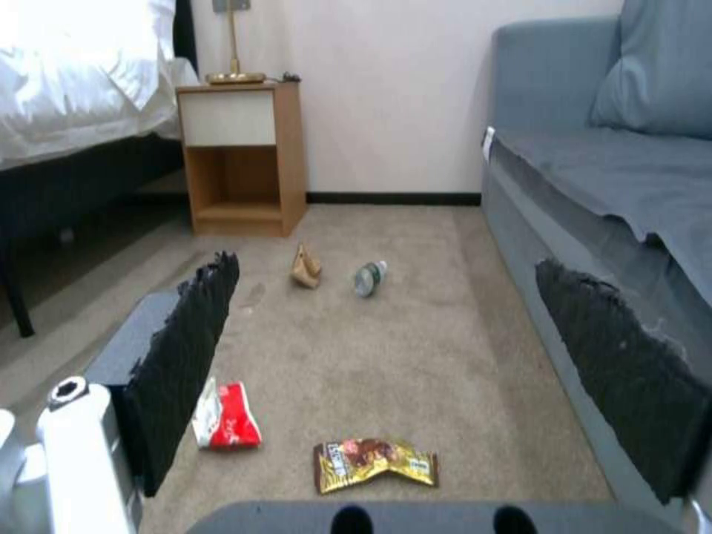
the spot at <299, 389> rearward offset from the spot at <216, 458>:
13.5 cm
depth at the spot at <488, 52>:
153.1 cm
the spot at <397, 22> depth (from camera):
155.6 cm
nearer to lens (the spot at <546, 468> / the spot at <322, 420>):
the spot at <546, 468>
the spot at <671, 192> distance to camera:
54.8 cm
